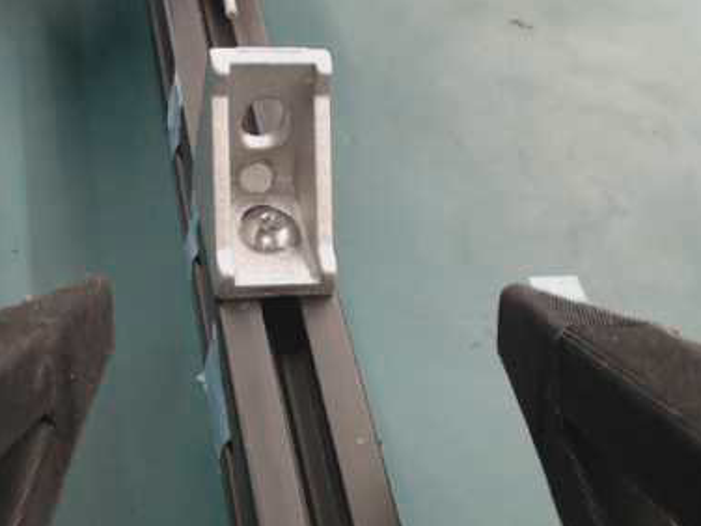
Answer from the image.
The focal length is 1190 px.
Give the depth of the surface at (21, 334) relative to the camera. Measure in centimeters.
13.7 centimetres
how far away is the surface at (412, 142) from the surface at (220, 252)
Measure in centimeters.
10.0 centimetres
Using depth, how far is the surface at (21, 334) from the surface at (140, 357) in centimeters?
7.8 centimetres
